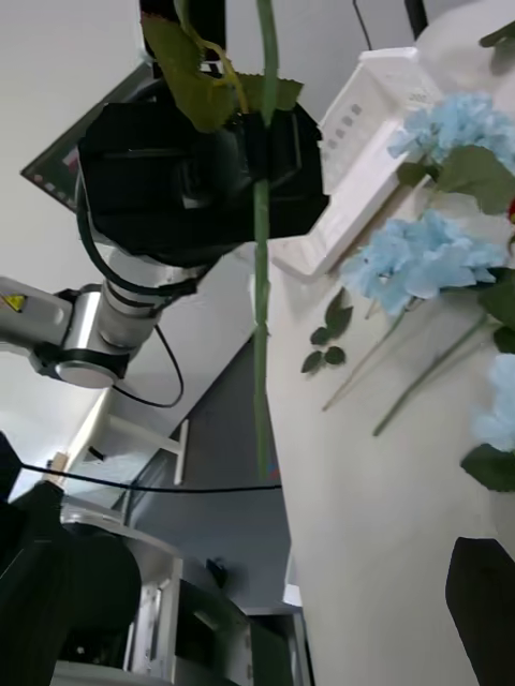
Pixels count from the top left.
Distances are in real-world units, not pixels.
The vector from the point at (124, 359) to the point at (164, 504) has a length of 107.0 inches.
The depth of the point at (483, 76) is 24.5 inches.
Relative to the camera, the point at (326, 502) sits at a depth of 19.2 inches.
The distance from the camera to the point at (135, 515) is 134.3 inches.
